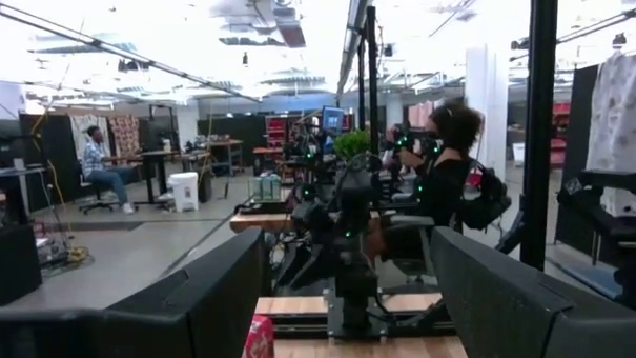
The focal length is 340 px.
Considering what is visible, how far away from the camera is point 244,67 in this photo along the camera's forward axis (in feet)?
18.248

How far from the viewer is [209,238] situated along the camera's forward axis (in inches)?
167.22

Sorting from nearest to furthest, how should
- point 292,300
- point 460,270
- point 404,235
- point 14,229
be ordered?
1. point 460,270
2. point 292,300
3. point 404,235
4. point 14,229

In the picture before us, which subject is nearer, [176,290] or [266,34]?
[176,290]

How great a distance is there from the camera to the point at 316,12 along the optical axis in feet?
15.416

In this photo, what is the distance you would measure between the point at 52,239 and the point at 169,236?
1.235 metres

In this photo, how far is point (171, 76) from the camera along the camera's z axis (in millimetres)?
5593

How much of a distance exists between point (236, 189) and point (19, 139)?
307.8 centimetres

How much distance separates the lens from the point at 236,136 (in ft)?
19.505

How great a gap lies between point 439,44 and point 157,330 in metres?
5.805

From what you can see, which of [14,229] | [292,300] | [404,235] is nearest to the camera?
[292,300]

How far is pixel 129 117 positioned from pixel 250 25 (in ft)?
8.020

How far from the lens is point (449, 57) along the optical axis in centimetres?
517.8

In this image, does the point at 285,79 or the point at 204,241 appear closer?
the point at 204,241

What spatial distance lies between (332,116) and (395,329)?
2.694 metres

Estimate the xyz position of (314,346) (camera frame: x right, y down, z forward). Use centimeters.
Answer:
(-0.7, 35.4, 71.0)

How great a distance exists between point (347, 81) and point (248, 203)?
3.967 metres

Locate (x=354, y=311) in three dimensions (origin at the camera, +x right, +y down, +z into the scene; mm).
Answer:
(79, 284, 726)

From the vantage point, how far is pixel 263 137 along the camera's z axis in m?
5.919

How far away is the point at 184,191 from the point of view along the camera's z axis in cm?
574.1

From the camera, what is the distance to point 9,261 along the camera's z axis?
9.466ft

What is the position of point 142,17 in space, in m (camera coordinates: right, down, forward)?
(-2.387, -2.194, 4.644)

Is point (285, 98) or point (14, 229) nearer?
point (14, 229)
